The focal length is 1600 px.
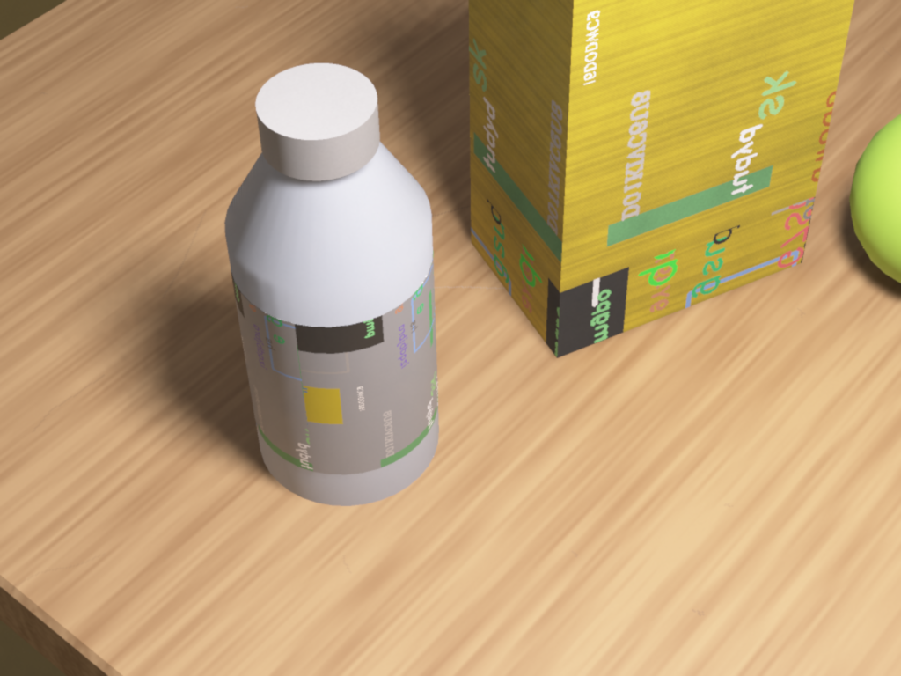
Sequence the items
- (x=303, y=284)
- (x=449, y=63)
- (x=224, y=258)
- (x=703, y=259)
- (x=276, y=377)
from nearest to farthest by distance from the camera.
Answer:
(x=303, y=284)
(x=276, y=377)
(x=703, y=259)
(x=224, y=258)
(x=449, y=63)

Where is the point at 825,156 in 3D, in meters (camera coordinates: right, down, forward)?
(0.134, -0.065, 0.574)

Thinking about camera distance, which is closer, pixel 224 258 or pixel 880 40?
pixel 224 258

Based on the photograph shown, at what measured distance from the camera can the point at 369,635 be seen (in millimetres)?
440

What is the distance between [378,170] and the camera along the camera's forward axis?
40.5 centimetres

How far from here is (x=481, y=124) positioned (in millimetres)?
498

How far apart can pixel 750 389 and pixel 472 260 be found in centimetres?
10.4

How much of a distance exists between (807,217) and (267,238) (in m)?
0.199

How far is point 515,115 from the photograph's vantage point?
47.1 cm

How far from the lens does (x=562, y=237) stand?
47.0 centimetres

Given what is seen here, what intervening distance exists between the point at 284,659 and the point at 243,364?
11.0 cm

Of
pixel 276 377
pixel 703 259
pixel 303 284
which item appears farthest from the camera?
pixel 703 259

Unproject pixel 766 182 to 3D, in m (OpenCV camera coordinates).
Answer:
(0.098, -0.048, 0.497)

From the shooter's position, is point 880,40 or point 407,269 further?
point 880,40

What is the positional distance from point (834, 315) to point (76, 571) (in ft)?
0.822

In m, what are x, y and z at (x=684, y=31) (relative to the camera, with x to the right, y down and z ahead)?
(0.064, -0.083, 0.435)

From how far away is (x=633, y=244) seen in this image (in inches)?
19.18

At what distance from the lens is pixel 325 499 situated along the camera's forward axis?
0.470 m

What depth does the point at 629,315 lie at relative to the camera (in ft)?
1.675

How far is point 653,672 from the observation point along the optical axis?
1.414ft

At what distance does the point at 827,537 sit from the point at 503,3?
7.01 inches

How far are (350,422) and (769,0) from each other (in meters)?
0.164

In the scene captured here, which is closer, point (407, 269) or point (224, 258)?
point (407, 269)
